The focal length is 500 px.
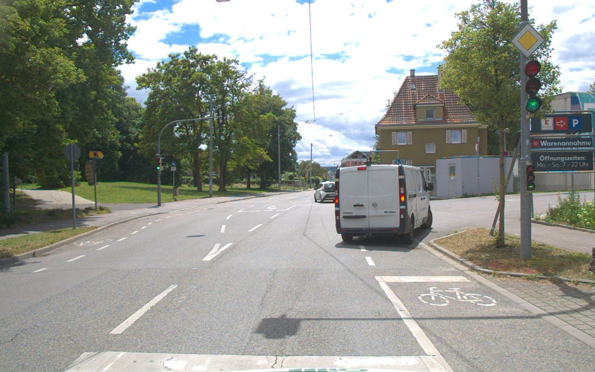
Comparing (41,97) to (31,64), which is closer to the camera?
(31,64)

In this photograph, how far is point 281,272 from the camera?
8.77m

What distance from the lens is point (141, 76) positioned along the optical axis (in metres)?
60.7

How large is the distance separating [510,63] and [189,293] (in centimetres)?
797

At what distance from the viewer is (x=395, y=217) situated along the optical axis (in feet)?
39.4

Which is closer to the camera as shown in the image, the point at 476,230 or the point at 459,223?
the point at 476,230

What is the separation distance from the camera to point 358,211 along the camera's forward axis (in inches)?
486

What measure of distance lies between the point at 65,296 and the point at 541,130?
591 inches

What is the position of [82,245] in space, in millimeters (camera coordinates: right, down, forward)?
(-6268, 1692, 14295)

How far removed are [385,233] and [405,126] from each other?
133 feet

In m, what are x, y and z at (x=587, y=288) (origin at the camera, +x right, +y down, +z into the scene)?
(3.91, 1.38, 6.86)

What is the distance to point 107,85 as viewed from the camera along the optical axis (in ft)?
79.8

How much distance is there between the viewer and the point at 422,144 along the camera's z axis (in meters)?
51.3

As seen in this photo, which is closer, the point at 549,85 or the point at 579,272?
the point at 579,272

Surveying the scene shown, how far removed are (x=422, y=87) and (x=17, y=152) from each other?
44466mm

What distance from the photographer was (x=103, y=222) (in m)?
21.4

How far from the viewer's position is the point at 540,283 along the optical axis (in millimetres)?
7335

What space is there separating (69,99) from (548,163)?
1808 centimetres

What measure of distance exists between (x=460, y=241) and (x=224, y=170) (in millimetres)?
54525

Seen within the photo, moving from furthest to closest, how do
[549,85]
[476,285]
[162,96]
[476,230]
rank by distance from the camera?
[162,96], [476,230], [549,85], [476,285]

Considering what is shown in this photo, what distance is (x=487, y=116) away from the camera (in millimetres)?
11419

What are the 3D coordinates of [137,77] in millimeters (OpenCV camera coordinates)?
(-20239, -12298, 61526)

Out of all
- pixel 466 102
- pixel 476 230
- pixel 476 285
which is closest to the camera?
pixel 476 285
